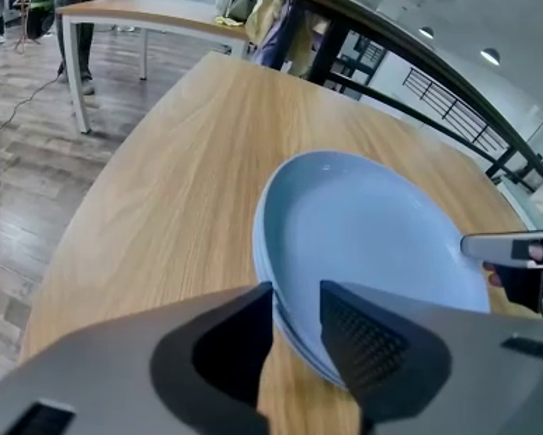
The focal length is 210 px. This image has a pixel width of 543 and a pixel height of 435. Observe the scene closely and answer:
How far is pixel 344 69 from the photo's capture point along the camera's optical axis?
5396 millimetres

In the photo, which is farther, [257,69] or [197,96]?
[257,69]

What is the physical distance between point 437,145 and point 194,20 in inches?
43.39

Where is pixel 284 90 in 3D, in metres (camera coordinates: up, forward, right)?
(0.285, 0.419, 0.024)

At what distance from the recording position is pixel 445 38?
3366 millimetres

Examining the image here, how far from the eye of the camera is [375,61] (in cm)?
500.7

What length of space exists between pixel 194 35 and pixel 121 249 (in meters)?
0.978

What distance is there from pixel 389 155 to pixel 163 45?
129.59 inches

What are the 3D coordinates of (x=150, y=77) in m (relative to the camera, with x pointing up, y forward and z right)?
(1.287, 1.638, -1.212)

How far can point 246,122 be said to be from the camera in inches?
11.65

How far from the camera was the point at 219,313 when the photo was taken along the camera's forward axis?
80 millimetres

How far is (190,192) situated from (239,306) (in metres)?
0.143

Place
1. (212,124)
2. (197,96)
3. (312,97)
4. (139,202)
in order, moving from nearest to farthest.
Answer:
1. (139,202)
2. (212,124)
3. (197,96)
4. (312,97)

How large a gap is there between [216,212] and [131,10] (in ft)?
3.583

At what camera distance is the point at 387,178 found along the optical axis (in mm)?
232

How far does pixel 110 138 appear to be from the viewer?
113.1cm

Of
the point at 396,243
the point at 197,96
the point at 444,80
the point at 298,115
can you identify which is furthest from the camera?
the point at 444,80

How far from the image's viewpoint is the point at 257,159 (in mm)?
256

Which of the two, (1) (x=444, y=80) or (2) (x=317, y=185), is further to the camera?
(1) (x=444, y=80)

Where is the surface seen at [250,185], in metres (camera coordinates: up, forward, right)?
(0.034, 0.228, -0.023)

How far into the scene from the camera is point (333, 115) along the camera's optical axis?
1.366 feet

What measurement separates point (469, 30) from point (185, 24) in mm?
6616

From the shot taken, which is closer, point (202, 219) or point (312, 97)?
point (202, 219)
